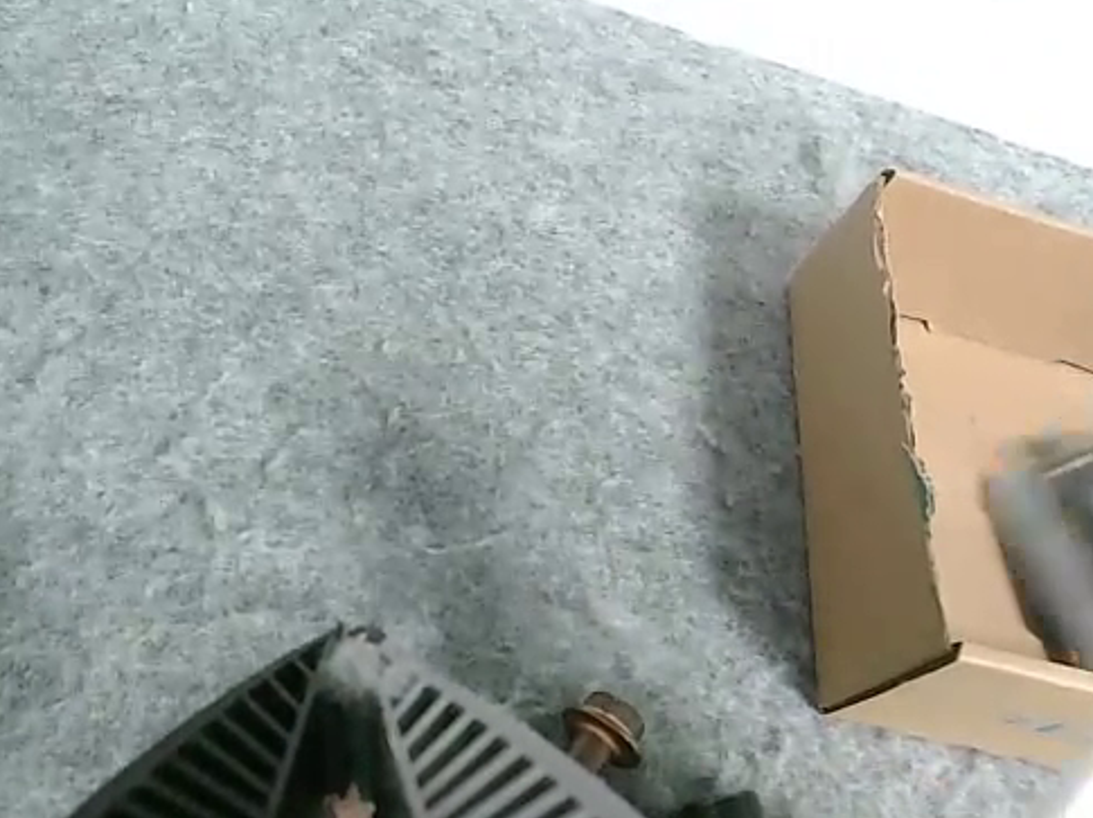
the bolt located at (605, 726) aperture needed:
1.8 centimetres.
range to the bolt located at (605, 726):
23.0 centimetres.
